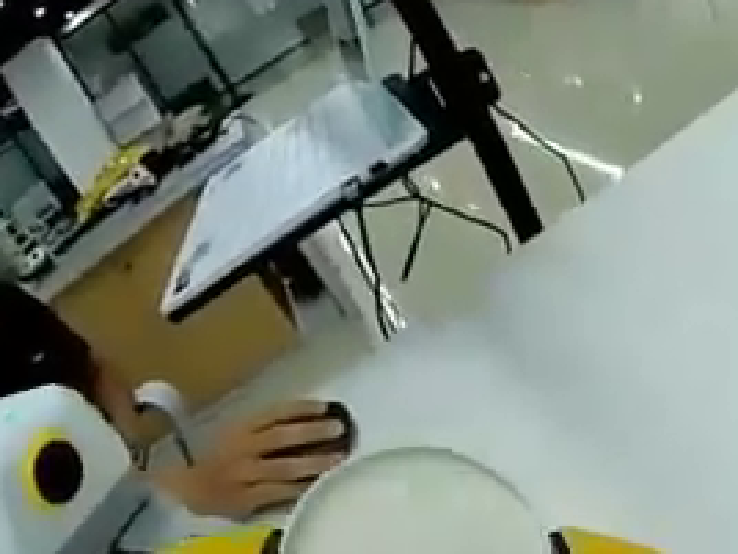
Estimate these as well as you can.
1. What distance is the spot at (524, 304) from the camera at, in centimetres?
47.1 centimetres.
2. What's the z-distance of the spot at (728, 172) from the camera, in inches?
17.9 inches.
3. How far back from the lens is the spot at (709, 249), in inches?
15.8 inches.
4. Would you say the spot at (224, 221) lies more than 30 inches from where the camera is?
No.
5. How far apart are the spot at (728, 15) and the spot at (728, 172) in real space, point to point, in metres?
2.832 metres.
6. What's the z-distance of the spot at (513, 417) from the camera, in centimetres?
38.5 centimetres.
